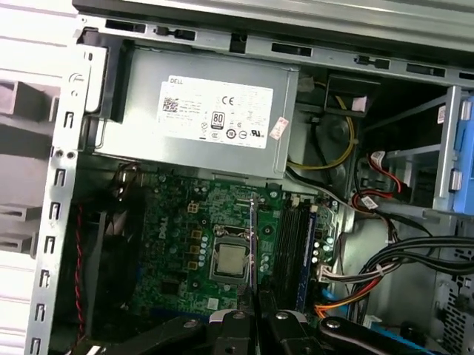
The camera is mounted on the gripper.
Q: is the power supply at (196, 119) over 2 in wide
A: yes
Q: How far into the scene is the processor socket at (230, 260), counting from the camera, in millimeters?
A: Roughly 338 mm.
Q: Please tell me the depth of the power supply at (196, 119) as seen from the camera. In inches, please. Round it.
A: I'd say 8 in.
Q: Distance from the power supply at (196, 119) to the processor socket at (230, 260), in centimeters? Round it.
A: Around 19 cm, point to point.
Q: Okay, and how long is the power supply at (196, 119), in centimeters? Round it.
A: Roughly 11 cm.
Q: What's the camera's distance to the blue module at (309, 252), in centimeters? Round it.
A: Somewhere near 33 cm.
